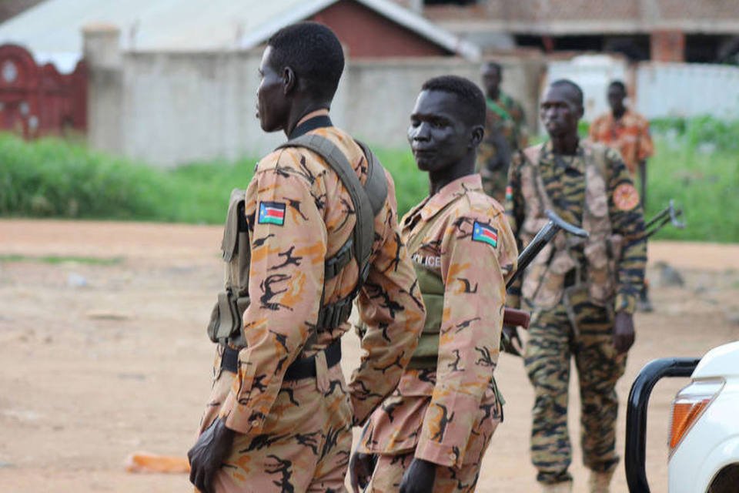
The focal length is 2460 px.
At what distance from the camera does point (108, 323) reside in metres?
19.5

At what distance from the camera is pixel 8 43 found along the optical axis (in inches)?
1700

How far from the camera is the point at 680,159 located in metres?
41.5

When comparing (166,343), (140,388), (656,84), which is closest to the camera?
(140,388)

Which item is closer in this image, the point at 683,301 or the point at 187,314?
the point at 187,314

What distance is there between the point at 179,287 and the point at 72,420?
32.6ft

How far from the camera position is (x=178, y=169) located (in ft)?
145

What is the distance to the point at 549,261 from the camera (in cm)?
1130

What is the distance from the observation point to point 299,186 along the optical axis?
582 cm

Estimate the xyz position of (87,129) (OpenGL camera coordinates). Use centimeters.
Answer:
(-513, 214, -4481)

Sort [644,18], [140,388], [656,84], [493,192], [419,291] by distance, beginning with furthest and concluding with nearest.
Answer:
[644,18] → [656,84] → [493,192] → [140,388] → [419,291]

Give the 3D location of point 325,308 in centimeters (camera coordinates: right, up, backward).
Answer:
(-11, -15, -616)

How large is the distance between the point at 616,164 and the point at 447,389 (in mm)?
4781

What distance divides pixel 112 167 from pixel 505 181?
563 inches

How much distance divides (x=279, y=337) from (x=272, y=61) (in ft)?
2.80

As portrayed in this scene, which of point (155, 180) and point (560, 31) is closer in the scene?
point (155, 180)

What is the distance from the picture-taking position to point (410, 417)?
288 inches

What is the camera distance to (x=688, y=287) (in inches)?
1024

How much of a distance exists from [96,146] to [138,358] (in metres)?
27.8

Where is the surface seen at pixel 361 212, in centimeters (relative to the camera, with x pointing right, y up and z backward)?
(-2, 8, -618)

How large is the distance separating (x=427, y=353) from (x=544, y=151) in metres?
4.42

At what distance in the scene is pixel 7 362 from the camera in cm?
1641

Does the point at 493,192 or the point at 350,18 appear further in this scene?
the point at 350,18
